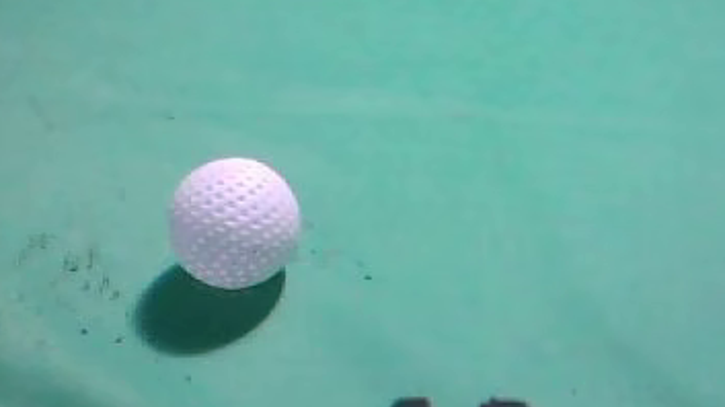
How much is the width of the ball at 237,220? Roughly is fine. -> My estimate is 4 cm.
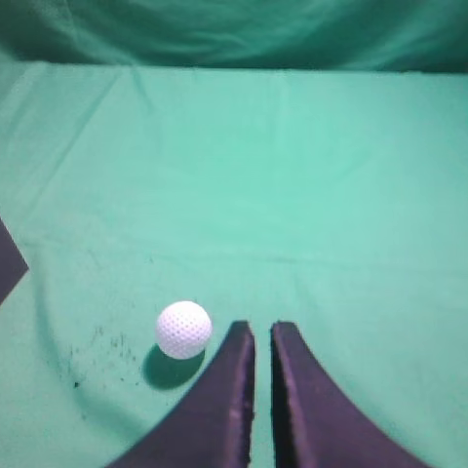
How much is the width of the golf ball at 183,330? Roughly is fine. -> My estimate is 4 cm.
